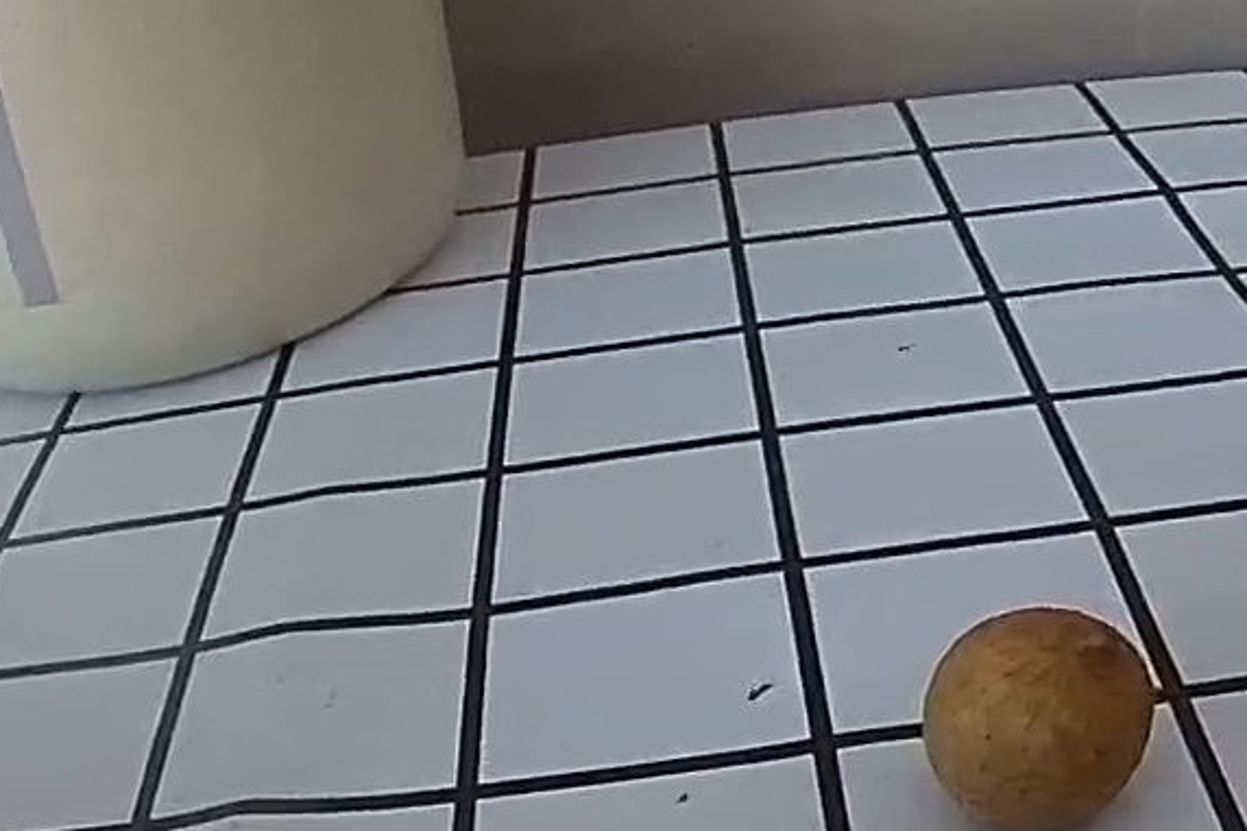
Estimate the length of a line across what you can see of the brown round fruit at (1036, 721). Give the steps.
True span ≈ 2.7 cm
Endpoints: (924, 710), (1151, 733)
Span in pixels = √((1151 − 924)² + (733 − 710)²) = 228 px
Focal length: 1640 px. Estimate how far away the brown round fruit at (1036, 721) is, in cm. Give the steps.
Distance = focal length × true span / span in pixels = 1640 × 2.7 / 228 = 19.4 cm
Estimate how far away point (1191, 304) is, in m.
0.304
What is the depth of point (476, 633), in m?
0.237
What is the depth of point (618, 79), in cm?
42.3
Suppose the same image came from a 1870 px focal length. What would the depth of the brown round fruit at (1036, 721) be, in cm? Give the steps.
Distance = focal length × true span / span in pixels = 1870 × 2.7 / 228 = 22.1 cm
